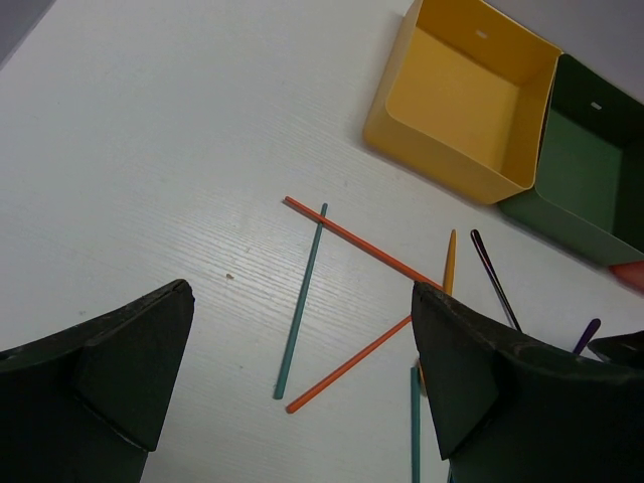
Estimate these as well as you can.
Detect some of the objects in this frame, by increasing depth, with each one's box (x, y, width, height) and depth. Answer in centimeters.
green stick: [274, 203, 54, 196], 34.1 cm
orange stick: [286, 230, 170, 184], 35.5 cm
green stick: [411, 366, 10, 117], 38.0 cm
orange stick: [285, 196, 158, 94], 40.2 cm
black stick: [471, 229, 52, 104], 44.1 cm
red plastic bin: [610, 261, 34, 33], 48.1 cm
yellow plastic bin: [363, 0, 198, 204], 48.1 cm
green plastic bin: [499, 54, 145, 212], 51.2 cm

